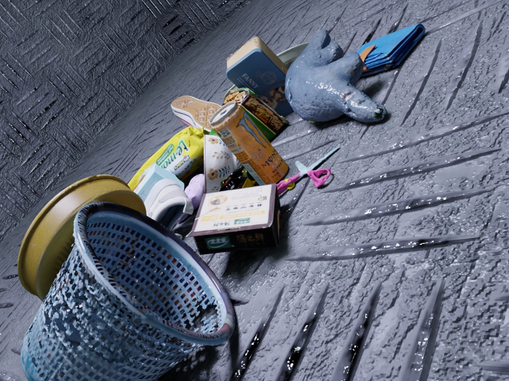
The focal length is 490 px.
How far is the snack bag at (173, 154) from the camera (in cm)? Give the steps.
Edge pixels: (132, 190), (202, 129)
Actual span: about 20.8 cm
Span in the image = sqrt((202 - 132)^2 + (190 - 129)^2) = 93 px
Depth = focal length * actual span / span in the image = 490 * 20.8 / 93 = 109.6 cm
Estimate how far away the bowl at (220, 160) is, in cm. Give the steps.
Edge pixels: (213, 134), (213, 192)
Actual span: about 11.0 cm
Span in the image = 192 - 134 = 58 px
Depth = focal length * actual span / span in the image = 490 * 11.0 / 58 = 92.9 cm
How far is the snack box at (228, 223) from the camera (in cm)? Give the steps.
Edge pixels: (187, 235), (280, 225)
Actual span: about 13.0 cm
Span in the image = sqrt((280 - 187)^2 + (235 - 225)^2) = 94 px
Depth = focal length * actual span / span in the image = 490 * 13.0 / 94 = 67.8 cm
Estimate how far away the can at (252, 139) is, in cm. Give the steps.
Edge pixels: (219, 108), (279, 181)
Actual span: about 15.4 cm
Span in the image = sqrt((279 - 219)^2 + (181 - 108)^2) = 94 px
Depth = focal length * actual span / span in the image = 490 * 15.4 / 94 = 80.3 cm
